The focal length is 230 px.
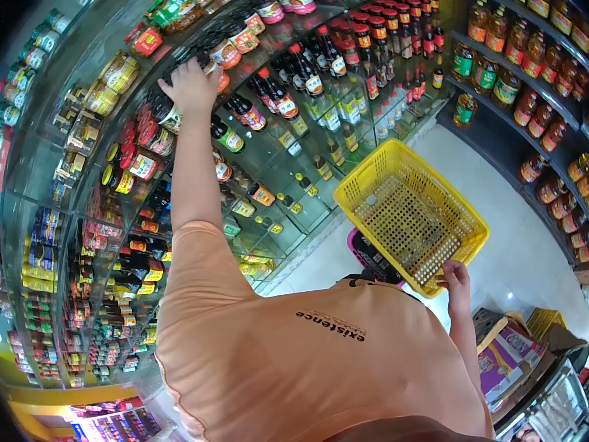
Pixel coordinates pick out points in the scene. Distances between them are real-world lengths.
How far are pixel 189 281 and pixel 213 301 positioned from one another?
0.04 meters

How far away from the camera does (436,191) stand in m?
0.81

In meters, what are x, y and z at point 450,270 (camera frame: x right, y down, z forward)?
(0.366, 0.117, 0.432)

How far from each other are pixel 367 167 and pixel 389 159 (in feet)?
0.51

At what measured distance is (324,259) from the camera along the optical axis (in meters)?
1.81

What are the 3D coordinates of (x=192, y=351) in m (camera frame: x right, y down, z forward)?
(-0.101, 0.126, 0.178)

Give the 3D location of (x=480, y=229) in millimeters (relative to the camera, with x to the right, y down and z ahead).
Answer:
(706, 30, 648)

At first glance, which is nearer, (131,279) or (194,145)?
(194,145)

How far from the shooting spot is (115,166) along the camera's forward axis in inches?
20.39

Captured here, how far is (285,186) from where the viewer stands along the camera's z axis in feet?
4.83

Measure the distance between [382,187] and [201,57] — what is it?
100.3 centimetres

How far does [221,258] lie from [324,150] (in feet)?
3.41

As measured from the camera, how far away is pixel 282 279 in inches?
66.72

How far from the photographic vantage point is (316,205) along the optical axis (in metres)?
1.44

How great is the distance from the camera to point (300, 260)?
165.8 centimetres

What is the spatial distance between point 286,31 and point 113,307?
152.4 cm

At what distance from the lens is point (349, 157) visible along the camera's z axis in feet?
4.69

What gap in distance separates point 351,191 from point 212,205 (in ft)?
2.24

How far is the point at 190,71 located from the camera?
37.6 centimetres
